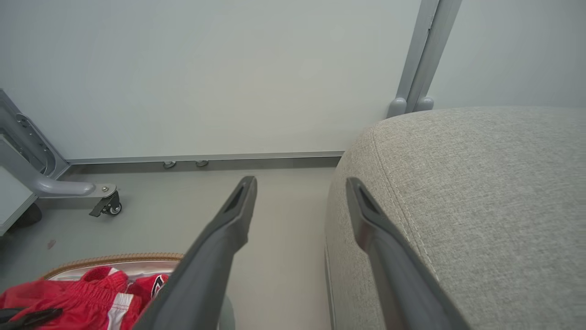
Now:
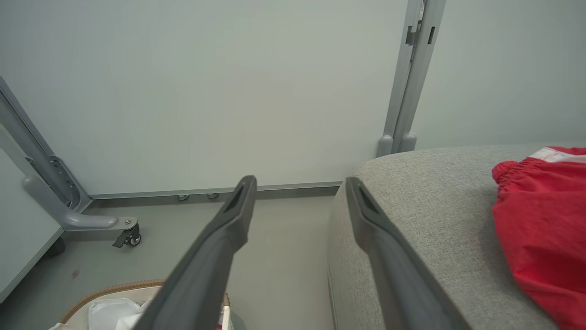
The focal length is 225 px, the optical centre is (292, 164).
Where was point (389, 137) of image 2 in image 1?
[402, 100]
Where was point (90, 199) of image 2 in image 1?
[68, 164]
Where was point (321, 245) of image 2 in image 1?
[318, 220]
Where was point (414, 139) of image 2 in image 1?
[431, 103]
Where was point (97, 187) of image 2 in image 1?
[73, 151]
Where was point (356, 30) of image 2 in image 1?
out of view
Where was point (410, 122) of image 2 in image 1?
[427, 86]
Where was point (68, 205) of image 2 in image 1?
[43, 171]
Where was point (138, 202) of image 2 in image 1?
[120, 169]
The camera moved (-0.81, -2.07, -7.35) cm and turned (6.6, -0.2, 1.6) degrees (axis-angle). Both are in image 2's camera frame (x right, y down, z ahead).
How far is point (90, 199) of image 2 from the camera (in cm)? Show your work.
Same point in image 1: (68, 164)
Lens distortion: too large to triangulate
Depth ≈ 72.9 cm
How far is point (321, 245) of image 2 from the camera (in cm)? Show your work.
Same point in image 1: (318, 220)
Lens distortion: small
With the camera's turn undone = (318, 220) rotated by (-6.6, 0.2, -1.6) degrees = (322, 248)
Parallax in y = 248 - 245 = 3 px, too small to triangulate
Depth ≈ 61.6 cm
